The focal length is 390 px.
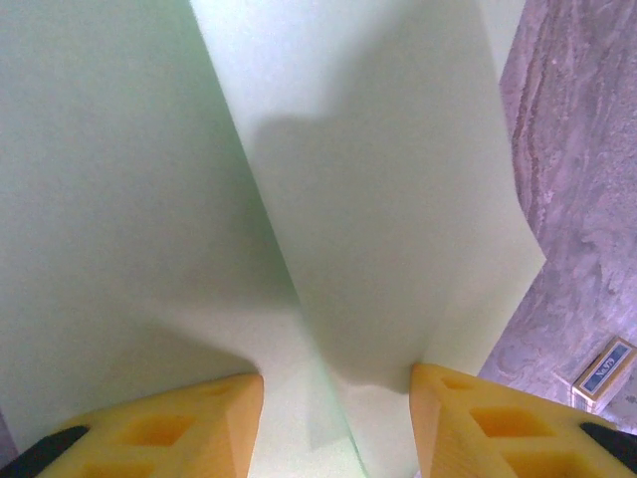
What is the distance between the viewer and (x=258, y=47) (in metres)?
0.06

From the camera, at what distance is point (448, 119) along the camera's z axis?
83 millimetres

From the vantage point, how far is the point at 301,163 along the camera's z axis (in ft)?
0.22

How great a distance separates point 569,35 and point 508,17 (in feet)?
0.09

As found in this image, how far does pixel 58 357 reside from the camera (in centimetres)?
6.1

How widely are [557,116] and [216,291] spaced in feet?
0.34

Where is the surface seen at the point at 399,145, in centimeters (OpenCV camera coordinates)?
(1.5, -1.9, 7.8)

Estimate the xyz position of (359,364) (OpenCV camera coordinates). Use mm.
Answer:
(10, 33, 103)

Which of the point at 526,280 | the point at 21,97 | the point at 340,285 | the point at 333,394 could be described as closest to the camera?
the point at 21,97

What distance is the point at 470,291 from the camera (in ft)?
0.40

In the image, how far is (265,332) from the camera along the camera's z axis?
84 mm

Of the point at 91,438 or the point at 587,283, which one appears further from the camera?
the point at 587,283

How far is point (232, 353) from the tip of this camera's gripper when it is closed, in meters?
0.03

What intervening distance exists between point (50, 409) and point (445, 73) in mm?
94

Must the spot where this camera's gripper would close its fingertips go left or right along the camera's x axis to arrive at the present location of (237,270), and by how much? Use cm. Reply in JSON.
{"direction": "left", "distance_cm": 1.7}

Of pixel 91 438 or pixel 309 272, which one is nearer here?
pixel 91 438

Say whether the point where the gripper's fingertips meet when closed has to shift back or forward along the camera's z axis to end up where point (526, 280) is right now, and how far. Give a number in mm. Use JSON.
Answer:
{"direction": "forward", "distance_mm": 62}

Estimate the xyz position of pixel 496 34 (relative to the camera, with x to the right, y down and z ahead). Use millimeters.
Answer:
(36, -43, 81)

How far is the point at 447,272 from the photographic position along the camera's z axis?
107 mm

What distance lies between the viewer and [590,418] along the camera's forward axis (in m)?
0.06

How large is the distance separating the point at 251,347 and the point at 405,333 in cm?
4.3

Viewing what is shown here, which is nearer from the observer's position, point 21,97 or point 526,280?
point 21,97

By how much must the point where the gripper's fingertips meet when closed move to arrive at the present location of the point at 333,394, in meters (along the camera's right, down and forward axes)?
(0.002, 0.009, 0.018)

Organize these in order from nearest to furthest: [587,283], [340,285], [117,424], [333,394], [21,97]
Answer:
[21,97] < [117,424] < [340,285] < [333,394] < [587,283]

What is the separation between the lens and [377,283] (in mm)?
92
